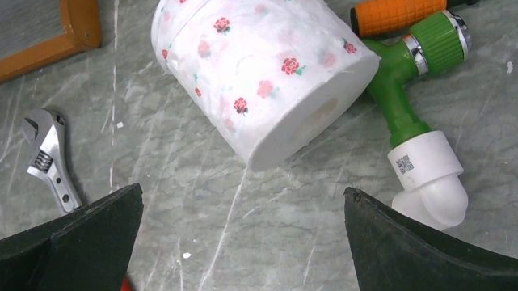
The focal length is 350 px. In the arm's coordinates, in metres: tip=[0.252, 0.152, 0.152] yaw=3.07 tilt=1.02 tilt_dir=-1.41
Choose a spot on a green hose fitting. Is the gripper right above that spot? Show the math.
Green hose fitting: at (431, 49)
Going straight down, the gripper lands at: (309, 190)
Offset right in the image: about 0.090 m
Offset up in the image: about 0.093 m
Image right, in the arm's axes = (cos(yaw), sin(yaw)) = (cos(3.07), sin(3.07)) = (-0.997, 0.072)
Image up, in the arm's axes = (-sin(yaw), cos(yaw)) = (-0.072, -0.997)
Move = offset right * image right + offset up * image up = 0.090 * (-0.997, 0.072) + 0.093 * (-0.072, -0.997) = (-0.096, -0.086) m
Goal = tip + move = (0.252, 0.152) + (-0.096, -0.086) = (0.156, 0.066) m
Distance to move = sqrt((-0.096)^2 + (-0.086)^2) = 0.129 m
Lined up (within 0.02 m)? 0.129 >= 0.02, so no
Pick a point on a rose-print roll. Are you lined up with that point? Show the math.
Rose-print roll: at (271, 65)
Going straight down, the gripper lands at: (309, 190)
Offset right in the image: about 0.002 m
Offset up in the image: about 0.068 m
Image right, in the arm's axes = (cos(yaw), sin(yaw)) = (cos(3.07), sin(3.07)) = (-0.997, 0.072)
Image up, in the arm's axes = (-sin(yaw), cos(yaw)) = (-0.072, -0.997)
Move = offset right * image right + offset up * image up = 0.002 * (-0.997, 0.072) + 0.068 * (-0.072, -0.997) = (-0.007, -0.068) m
Goal = tip + move = (0.252, 0.152) + (-0.007, -0.068) = (0.245, 0.084) m
Distance to move = sqrt((-0.007)^2 + (-0.068)^2) = 0.068 m
Lined up (within 0.02 m)? 0.068 >= 0.02, so no
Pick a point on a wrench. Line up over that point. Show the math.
Wrench: at (44, 124)
Going straight down, the gripper lands at: (309, 190)
Offset right in the image: about -0.268 m
Offset up in the image: about 0.065 m
Image right, in the arm's axes = (cos(yaw), sin(yaw)) = (cos(3.07), sin(3.07)) = (-0.997, 0.072)
Image up, in the arm's axes = (-sin(yaw), cos(yaw)) = (-0.072, -0.997)
Move = offset right * image right + offset up * image up = -0.268 * (-0.997, 0.072) + 0.065 * (-0.072, -0.997) = (0.263, -0.084) m
Goal = tip + move = (0.252, 0.152) + (0.263, -0.084) = (0.515, 0.068) m
Distance to move = sqrt(0.263^2 + (-0.084)^2) = 0.276 m
Lined up already (within 0.02 m)? 0.276 >= 0.02, so no
